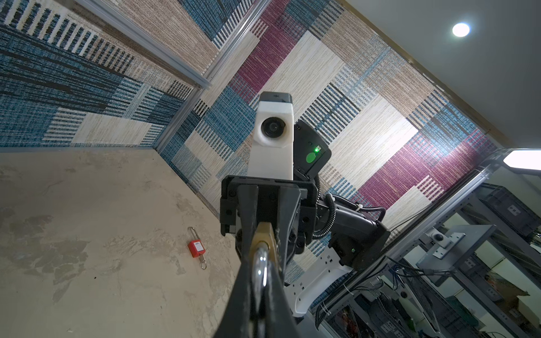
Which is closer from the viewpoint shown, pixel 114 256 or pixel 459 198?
pixel 114 256

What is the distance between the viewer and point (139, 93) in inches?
25.73

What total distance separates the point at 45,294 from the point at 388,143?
39.00 inches

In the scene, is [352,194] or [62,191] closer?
[62,191]

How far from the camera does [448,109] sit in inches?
26.97

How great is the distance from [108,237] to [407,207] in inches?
38.78

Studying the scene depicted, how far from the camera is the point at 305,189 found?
204mm

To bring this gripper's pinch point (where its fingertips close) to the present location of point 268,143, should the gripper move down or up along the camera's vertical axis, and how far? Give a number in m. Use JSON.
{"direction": "up", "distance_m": 0.068}

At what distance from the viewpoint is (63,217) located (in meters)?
0.416

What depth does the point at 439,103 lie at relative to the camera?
2.256ft

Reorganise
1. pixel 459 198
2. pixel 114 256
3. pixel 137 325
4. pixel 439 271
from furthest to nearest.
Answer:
1. pixel 459 198
2. pixel 439 271
3. pixel 114 256
4. pixel 137 325

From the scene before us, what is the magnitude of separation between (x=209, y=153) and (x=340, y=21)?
2.435 ft

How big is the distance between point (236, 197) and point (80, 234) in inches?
17.52

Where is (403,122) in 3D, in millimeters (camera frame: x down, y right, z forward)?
(-145, 546, 715)

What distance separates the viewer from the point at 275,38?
31.05 inches

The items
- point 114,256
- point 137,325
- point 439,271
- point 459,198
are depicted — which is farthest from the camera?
point 459,198

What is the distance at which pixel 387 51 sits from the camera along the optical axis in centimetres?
70.4

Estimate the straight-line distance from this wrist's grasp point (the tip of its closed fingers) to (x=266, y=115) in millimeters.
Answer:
110

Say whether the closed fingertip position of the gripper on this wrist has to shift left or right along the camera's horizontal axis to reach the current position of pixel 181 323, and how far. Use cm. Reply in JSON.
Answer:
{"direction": "left", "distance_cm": 17.7}

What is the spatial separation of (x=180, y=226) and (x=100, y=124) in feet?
1.334

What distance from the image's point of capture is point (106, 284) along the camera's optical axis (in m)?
0.386

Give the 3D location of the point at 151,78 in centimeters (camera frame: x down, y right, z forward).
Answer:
(-27.3, -37.4, 65.6)

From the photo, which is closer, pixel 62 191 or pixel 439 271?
pixel 62 191

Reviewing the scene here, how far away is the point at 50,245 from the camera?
366 mm

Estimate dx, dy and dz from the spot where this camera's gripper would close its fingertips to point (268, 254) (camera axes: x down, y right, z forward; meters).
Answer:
(-0.008, 0.005, 0.001)

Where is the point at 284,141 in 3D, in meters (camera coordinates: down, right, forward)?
(-0.019, 0.022, 0.172)

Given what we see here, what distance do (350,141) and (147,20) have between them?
2.496ft
